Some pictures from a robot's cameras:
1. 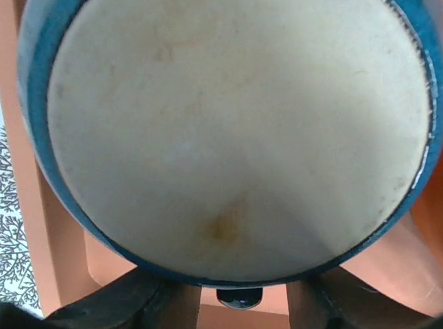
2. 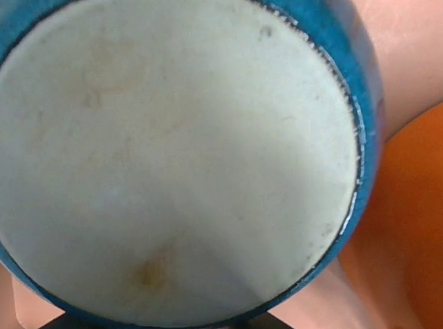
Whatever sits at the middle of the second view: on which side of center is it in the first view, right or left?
right
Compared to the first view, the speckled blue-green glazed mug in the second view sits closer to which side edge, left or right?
left
